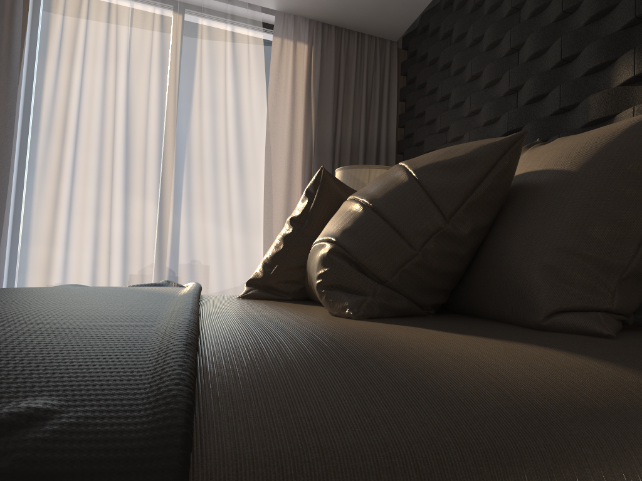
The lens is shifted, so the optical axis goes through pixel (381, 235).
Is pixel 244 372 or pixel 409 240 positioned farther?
pixel 409 240

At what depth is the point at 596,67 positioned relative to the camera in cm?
201

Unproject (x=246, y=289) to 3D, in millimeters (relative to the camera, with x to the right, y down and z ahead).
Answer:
(-397, 159, 1622)

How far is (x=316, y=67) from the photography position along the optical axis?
3942 mm

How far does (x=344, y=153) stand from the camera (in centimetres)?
404

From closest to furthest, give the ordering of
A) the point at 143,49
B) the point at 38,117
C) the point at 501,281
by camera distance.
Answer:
the point at 501,281
the point at 38,117
the point at 143,49

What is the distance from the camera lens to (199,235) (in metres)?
3.57

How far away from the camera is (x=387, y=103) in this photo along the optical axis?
4184 mm

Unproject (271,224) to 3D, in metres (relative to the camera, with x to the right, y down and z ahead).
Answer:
(-0.76, -0.07, 3.78)

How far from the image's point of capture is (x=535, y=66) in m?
2.44

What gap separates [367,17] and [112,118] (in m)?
1.83

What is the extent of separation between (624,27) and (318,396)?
1.84 metres

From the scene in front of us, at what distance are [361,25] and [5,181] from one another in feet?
8.18

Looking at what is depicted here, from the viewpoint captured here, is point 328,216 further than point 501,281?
Yes

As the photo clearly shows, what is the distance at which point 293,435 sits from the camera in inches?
19.1

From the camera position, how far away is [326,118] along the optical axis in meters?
3.96

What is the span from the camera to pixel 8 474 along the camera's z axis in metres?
0.37

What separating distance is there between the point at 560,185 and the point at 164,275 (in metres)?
2.94

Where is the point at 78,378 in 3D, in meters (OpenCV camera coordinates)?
(-0.27, 0.13, 0.49)

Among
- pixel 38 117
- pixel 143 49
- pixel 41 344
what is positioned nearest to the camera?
pixel 41 344

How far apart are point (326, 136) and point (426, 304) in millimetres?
2929

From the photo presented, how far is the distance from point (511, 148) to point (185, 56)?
3098mm

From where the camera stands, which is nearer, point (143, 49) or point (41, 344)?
point (41, 344)
